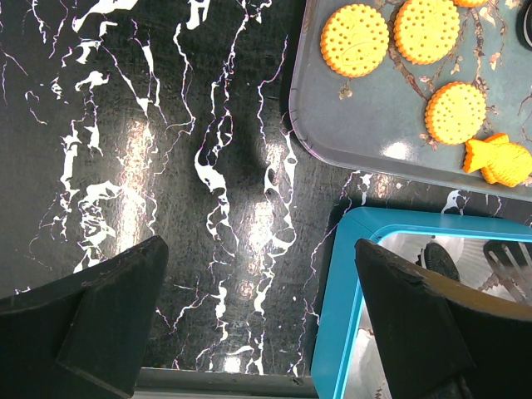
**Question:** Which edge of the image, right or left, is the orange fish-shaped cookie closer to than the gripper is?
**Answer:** right

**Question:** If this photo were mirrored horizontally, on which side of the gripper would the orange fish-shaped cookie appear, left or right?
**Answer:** left

